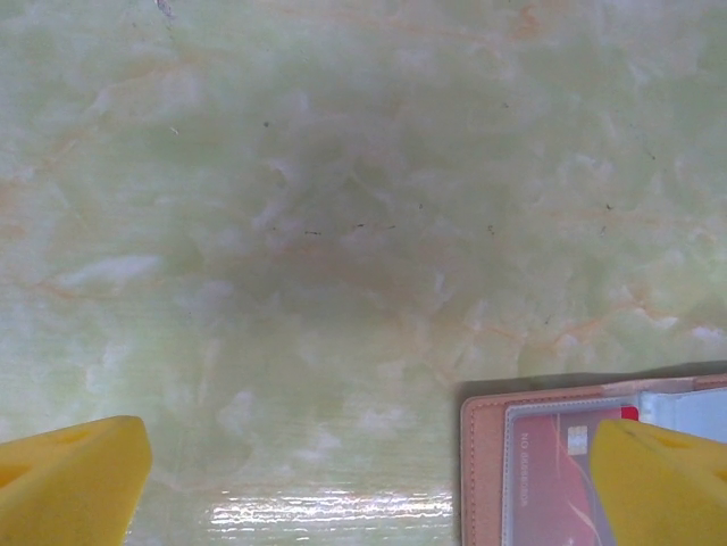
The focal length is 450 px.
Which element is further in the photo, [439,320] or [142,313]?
[439,320]

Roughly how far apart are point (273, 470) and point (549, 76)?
18.0 cm

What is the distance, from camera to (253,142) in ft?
0.500

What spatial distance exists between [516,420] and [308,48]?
0.153 meters

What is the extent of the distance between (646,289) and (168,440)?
0.631 feet

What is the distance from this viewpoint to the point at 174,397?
0.147 metres

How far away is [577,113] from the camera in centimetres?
17.7

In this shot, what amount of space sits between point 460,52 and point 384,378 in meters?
0.124

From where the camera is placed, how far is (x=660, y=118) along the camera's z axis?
18.5 centimetres

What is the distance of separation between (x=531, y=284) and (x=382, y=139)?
0.080 m

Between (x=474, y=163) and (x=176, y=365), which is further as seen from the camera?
(x=474, y=163)

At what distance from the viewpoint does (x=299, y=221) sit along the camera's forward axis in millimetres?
155

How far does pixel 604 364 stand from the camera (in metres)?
0.180

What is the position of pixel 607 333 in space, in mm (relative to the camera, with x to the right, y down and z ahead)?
(99, 25, 180)

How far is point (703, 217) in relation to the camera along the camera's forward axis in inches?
7.47

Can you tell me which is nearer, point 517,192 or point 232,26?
point 232,26

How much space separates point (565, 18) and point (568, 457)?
0.560 feet

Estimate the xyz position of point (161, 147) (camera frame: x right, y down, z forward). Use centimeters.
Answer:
(-6.7, -4.1, 14.6)

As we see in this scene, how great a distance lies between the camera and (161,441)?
14.6 centimetres

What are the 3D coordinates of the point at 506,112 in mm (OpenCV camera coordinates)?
(55, -62, 171)

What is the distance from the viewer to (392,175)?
0.532 ft
